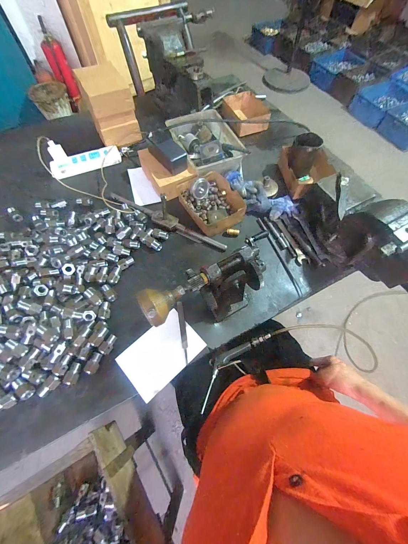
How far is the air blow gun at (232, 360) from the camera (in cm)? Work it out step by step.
Opposite edges: (204, 400), (273, 333)
Real size parallel to the image plane ≈ 25.2 cm
Size in the image = √((273 - 204)² + (400 - 333)²) = 96 px
Focal length ≈ 230 px
Distance = focal length · real size / size in the image = 230 · 25.2 / 96 = 60.4 cm
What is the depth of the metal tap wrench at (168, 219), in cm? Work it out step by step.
Opposite edges: (114, 193), (218, 251)
Real size parallel to the image plane ≈ 31.2 cm
Size in the image = √((218 - 114)² + (251 - 193)²) = 119 px
Distance = focal length · real size / size in the image = 230 · 31.2 / 119 = 60.3 cm
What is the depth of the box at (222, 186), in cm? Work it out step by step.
Opposite edges: (188, 180), (226, 231)
Real size parallel to the image plane ≈ 17.3 cm
Size in the image = √((226 - 188)² + (231 - 180)²) = 64 px
Distance = focal length · real size / size in the image = 230 · 17.3 / 64 = 62.2 cm
